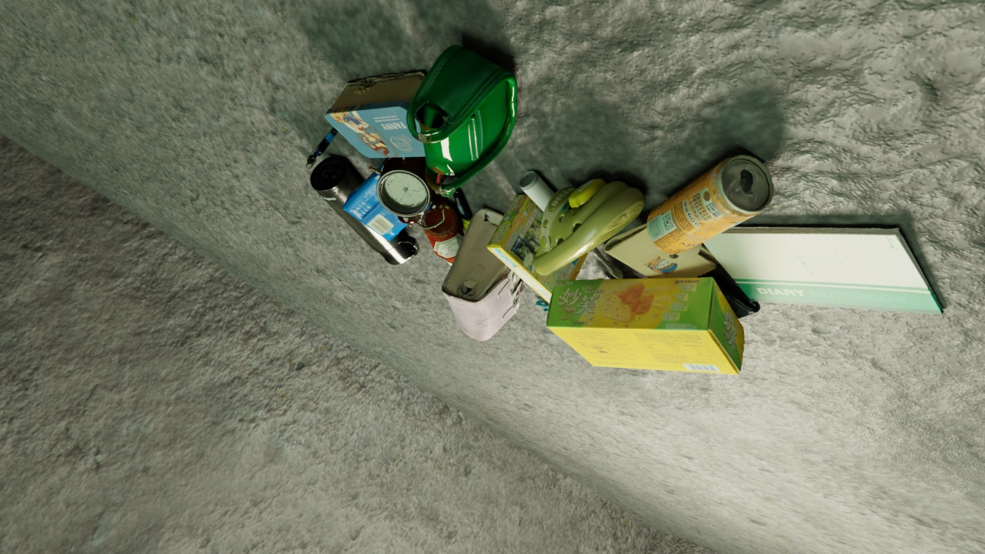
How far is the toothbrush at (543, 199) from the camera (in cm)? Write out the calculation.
Edge pixels: (518, 182), (614, 270)
Physical size parallel to the image plane ≈ 16.9 cm
Size in the image = sqrt((614 - 518)^2 + (270 - 182)^2) = 130 px
Focal length ≈ 710 px
Distance from the camera = focal length * physical size / size in the image = 710 * 16.9 / 130 = 92.3 cm
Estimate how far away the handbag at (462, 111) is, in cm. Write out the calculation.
Edge pixels: (504, 68), (432, 189)
Physical size parallel to the image plane ≈ 14.2 cm
Size in the image = sqrt((504 - 432)^2 + (189 - 68)^2) = 141 px
Distance from the camera = focal length * physical size / size in the image = 710 * 14.2 / 141 = 71.5 cm
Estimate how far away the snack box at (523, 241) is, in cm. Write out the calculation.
Edge pixels: (504, 214), (574, 279)
Physical size parallel to the image plane ≈ 12.9 cm
Size in the image = sqrt((574 - 504)^2 + (279 - 214)^2) = 96 px
Distance from the camera = focal length * physical size / size in the image = 710 * 12.9 / 96 = 95.4 cm
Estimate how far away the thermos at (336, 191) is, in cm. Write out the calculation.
Edge pixels: (321, 161), (404, 261)
Physical size parallel to the image plane ≈ 22.0 cm
Size in the image = sqrt((404 - 321)^2 + (261 - 161)^2) = 130 px
Distance from the camera = focal length * physical size / size in the image = 710 * 22.0 / 130 = 120.2 cm
